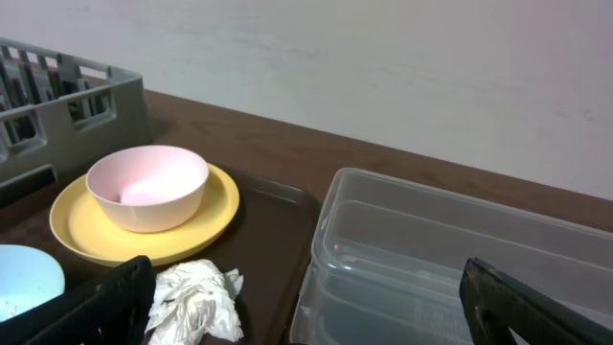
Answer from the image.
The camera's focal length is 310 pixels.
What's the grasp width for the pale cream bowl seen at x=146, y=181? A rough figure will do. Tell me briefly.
Maybe 0.11 metres.
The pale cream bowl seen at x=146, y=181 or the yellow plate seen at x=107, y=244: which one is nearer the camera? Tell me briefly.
Closer: the yellow plate
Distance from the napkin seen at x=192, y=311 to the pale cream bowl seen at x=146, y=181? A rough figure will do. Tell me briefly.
It comes to 0.20 metres.
